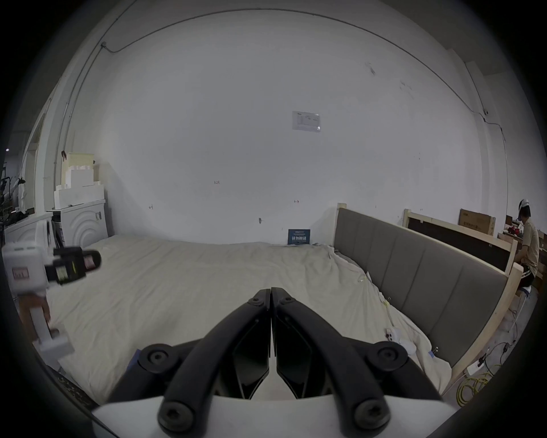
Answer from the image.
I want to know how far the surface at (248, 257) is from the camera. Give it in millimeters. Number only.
961
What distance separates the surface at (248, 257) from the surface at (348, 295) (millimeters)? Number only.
607
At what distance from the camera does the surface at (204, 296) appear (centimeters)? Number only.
56.5
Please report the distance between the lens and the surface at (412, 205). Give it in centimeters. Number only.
128.9
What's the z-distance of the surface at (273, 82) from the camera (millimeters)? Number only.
1011
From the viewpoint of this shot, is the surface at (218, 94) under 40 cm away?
Nope
